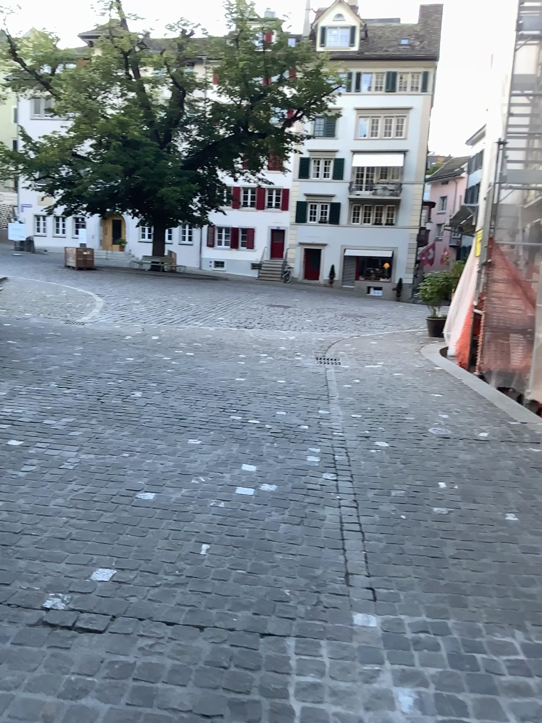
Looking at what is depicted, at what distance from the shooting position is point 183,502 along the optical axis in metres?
3.27

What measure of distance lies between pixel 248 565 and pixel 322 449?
1.81 m

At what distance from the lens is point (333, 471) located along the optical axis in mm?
3953

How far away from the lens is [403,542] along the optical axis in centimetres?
299

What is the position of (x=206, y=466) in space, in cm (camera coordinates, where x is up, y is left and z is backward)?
(-73, 41, -387)

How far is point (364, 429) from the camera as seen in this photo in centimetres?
495

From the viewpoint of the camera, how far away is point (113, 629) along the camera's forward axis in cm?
211

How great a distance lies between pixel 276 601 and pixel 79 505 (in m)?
1.27

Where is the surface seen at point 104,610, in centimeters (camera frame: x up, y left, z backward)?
(-95, 61, -222)

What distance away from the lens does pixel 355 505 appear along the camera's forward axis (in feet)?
11.2

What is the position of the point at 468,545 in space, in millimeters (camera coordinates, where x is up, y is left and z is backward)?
(-949, -985, -2971)

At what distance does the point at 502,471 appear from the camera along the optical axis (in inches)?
160

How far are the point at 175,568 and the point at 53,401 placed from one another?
283 cm

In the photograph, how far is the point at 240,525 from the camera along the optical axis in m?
3.06

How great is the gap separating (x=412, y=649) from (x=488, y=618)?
40 centimetres

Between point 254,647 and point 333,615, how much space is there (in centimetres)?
38

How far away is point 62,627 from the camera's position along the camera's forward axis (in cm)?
212
